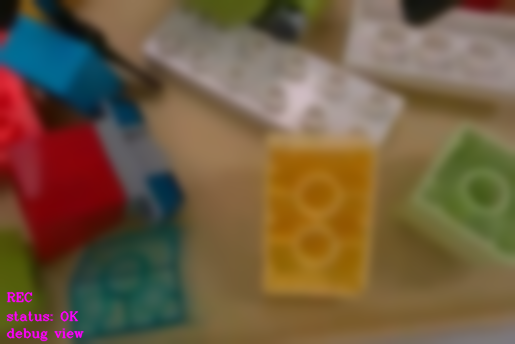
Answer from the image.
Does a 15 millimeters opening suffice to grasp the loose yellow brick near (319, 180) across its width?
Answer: no
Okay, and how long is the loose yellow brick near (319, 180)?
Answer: The true length of the loose yellow brick near (319, 180), not its pixel size, is 50 millimeters.
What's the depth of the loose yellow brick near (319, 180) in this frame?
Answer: The distance between the camera and the loose yellow brick near (319, 180) comes out to 129 millimeters.
